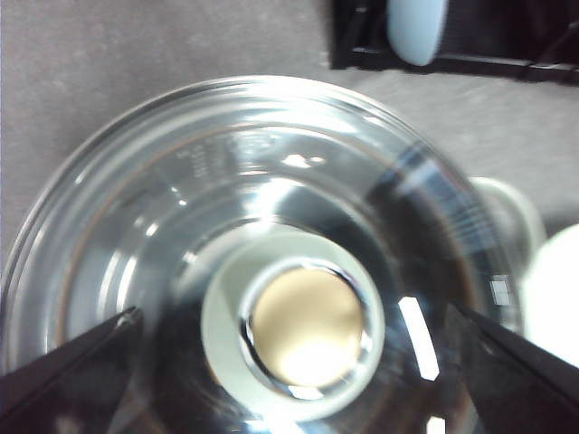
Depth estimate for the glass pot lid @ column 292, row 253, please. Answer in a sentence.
From where the picture was taken, the glass pot lid @ column 292, row 253 is about 160 mm away.

